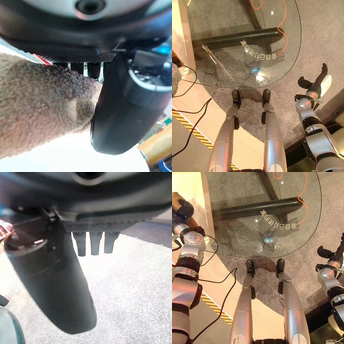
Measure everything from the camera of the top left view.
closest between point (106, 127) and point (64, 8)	point (64, 8)
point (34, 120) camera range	6.4 centimetres
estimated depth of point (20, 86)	6.3 centimetres
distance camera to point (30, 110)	6.3 centimetres
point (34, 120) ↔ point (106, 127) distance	4.3 centimetres
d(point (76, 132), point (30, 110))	3.9 centimetres
